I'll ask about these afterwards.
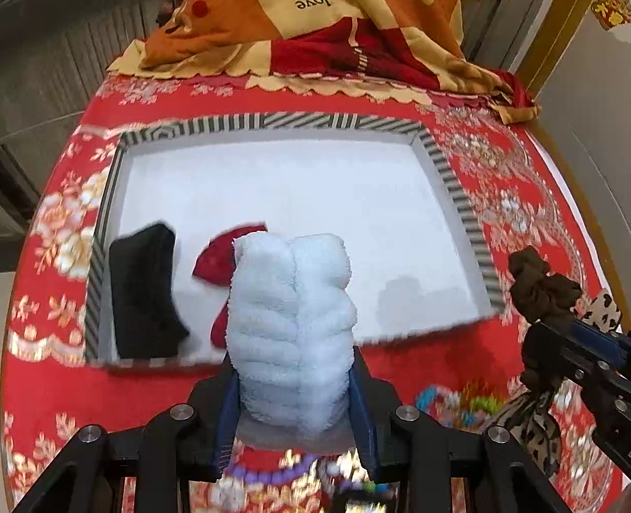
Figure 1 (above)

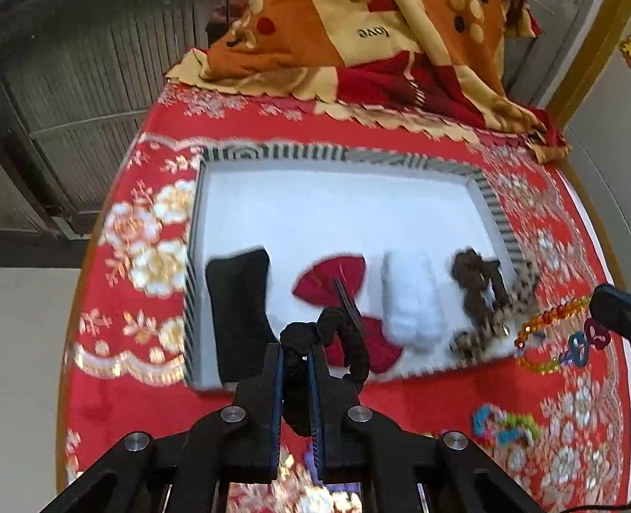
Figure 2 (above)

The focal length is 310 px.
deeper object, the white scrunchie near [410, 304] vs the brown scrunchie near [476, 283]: the brown scrunchie
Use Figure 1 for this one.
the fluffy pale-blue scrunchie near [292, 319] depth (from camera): 3.9 inches
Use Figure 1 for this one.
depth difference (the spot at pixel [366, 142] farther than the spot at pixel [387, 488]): 6.4 inches
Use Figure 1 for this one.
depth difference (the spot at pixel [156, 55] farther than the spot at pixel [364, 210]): 2.5 inches
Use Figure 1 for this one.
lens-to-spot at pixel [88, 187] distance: 10.2 inches
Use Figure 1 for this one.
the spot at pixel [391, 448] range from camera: 2.6 inches
